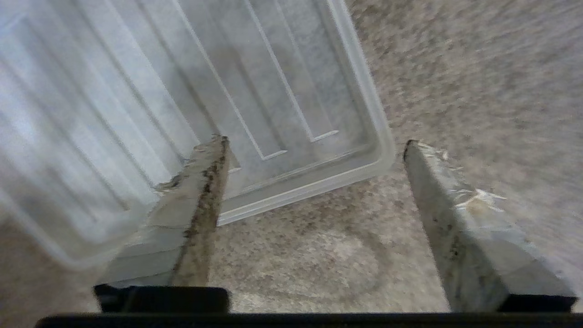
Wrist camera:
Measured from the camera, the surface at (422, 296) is 24.4 centimeters away.
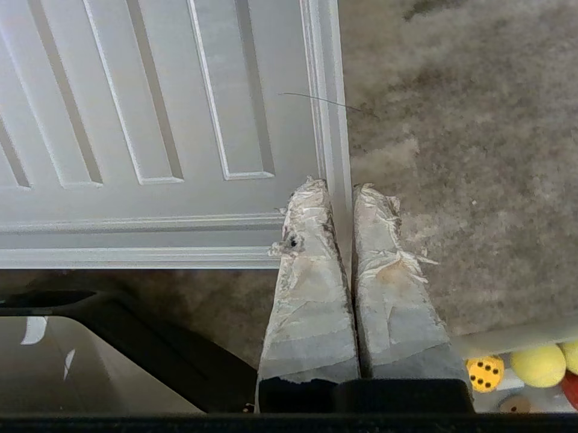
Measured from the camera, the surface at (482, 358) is 50.1 centimeters away.
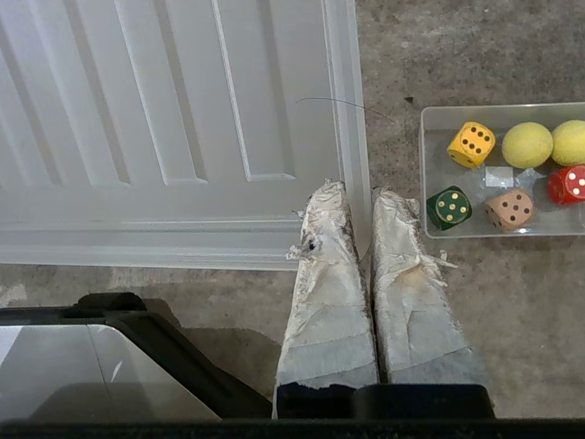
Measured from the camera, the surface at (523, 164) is 53.9 centimeters away.
